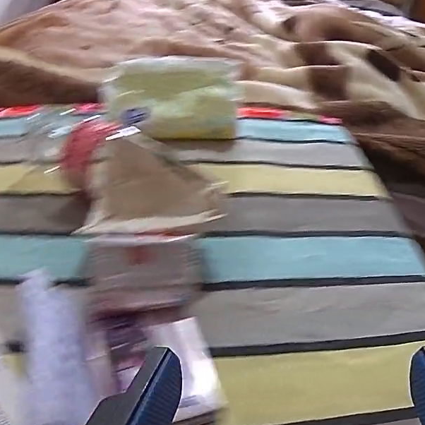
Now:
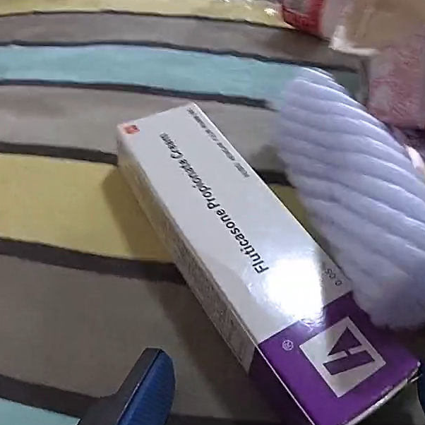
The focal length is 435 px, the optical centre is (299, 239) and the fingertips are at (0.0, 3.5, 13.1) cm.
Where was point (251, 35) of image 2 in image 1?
[45, 210]
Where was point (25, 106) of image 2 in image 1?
out of view
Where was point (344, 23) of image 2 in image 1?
[104, 194]
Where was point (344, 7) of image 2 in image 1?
[101, 180]
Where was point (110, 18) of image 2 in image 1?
out of view
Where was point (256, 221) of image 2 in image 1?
[3, 401]
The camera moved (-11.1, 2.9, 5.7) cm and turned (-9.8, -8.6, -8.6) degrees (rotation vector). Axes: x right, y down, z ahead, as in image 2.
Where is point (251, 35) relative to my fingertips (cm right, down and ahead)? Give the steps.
Same point in image 1: (45, 210)
Lens distortion: too large to triangulate
Estimated depth ≈ 25.7 cm
Right of the camera ≈ -3.1 cm
Down from the camera ≈ -13.2 cm
Offset = (right, down, depth) - fingertips = (-3.1, -13.2, 25.7) - (0.0, 3.5, 13.1) = (-3.1, -16.7, 12.6) cm
Is that point where the fingertips would close? no
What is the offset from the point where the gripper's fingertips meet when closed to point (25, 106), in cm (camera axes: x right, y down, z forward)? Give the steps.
Same point in image 1: out of view, so can't triangulate
Estimated depth ≈ 18.2 cm
Right of the camera ≈ -14.0 cm
Down from the camera ≈ -6.8 cm
Offset = (right, down, depth) - fingertips = (-14.0, -6.8, 18.2) - (0.0, 3.5, 13.1) = (-14.0, -10.3, 5.1) cm
Is that point where the fingertips would close? no
